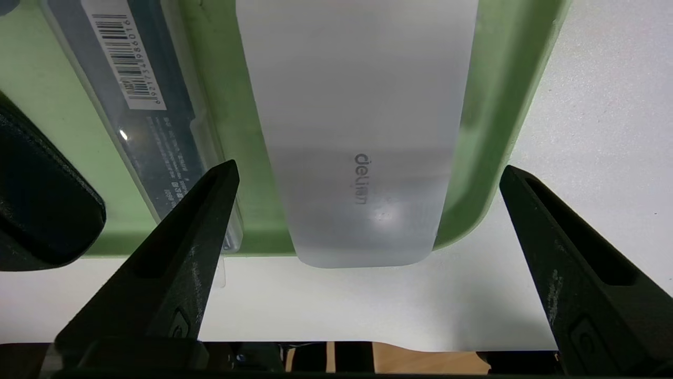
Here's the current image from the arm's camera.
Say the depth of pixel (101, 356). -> I'd say 5.9cm.
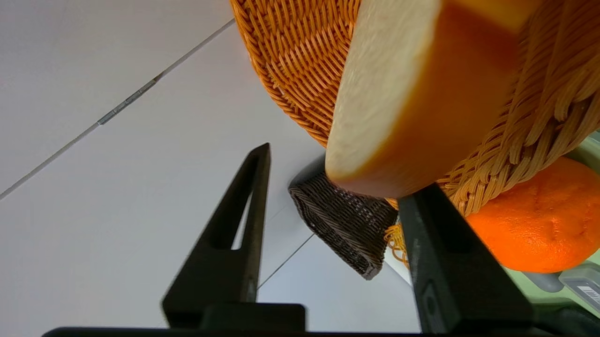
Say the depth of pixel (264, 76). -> I'd say 26.4cm.
